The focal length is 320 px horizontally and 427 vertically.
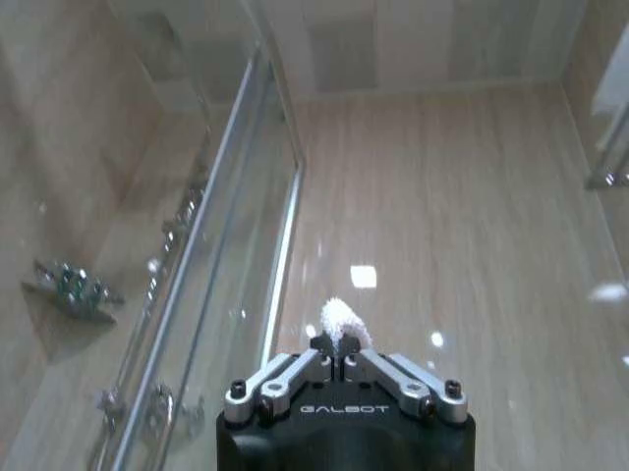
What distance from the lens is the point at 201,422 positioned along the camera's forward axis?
0.71 metres

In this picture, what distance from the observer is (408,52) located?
54.07 inches

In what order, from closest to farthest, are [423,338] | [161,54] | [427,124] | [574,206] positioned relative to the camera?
[423,338]
[574,206]
[161,54]
[427,124]

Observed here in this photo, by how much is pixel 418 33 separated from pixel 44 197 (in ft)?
5.02

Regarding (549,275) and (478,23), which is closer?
(549,275)

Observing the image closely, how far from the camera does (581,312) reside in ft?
3.14

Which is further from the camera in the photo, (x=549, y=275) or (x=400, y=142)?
(x=400, y=142)

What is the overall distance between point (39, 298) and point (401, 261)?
131.6 centimetres

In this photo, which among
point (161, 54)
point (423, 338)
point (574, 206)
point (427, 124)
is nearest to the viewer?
point (423, 338)

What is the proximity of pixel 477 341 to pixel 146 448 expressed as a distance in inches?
35.38

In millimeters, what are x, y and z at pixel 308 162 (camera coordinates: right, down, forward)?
(-46, -257, 1403)

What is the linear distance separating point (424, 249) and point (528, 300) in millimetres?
337

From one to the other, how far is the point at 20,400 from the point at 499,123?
77.22 inches

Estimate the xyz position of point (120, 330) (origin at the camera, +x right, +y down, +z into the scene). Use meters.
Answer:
(-0.759, 0.259, 1.208)

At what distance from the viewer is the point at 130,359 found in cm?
113.5

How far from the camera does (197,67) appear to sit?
1.53 metres

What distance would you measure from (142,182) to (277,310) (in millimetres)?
931

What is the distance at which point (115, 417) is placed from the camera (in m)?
1.03

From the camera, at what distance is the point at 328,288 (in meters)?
1.13

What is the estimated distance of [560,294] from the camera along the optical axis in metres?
0.99

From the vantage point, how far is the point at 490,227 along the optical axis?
3.697 ft

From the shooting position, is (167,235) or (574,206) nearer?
(574,206)

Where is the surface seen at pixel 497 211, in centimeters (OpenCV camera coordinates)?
(64.8, -7.8, 115.0)
